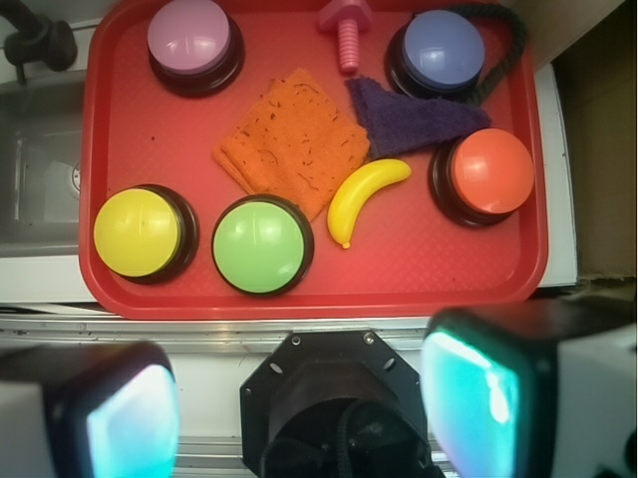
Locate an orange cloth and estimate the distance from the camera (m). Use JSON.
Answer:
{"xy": [294, 144], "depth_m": 0.277}

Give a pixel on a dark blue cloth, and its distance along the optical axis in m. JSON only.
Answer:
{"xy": [414, 119], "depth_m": 0.276}

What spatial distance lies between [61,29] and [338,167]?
0.286 metres

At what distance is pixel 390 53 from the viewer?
0.948ft

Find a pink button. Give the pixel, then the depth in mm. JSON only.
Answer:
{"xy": [190, 38], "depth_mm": 266}

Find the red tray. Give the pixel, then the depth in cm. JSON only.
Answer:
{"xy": [419, 270], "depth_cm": 28.9}

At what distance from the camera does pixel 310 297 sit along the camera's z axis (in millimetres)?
285

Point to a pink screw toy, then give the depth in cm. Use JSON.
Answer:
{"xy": [348, 34], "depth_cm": 28.3}

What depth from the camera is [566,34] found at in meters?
0.244

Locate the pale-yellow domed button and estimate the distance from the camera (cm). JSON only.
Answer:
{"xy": [138, 232], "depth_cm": 25.4}

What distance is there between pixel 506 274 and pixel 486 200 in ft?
0.259

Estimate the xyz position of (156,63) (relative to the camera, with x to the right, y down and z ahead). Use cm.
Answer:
(-12.8, -15.8, 27.6)

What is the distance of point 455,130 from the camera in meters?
0.270

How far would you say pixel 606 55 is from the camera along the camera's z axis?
255 millimetres

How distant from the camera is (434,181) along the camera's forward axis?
281mm

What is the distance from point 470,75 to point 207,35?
0.226 metres

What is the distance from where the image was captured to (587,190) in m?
0.294

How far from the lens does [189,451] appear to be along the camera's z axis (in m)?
0.275

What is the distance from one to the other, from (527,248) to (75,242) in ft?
1.333

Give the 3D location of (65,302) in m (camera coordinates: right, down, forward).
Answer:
(-0.213, 0.052, 0.282)
